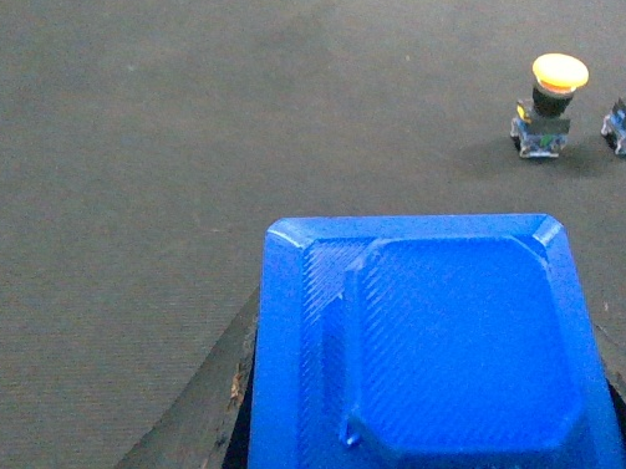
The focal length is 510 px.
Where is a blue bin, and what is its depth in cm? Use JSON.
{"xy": [427, 341], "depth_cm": 6.4}
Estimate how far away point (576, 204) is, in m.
0.38
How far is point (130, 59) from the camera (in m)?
0.52
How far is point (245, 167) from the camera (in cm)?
40.2
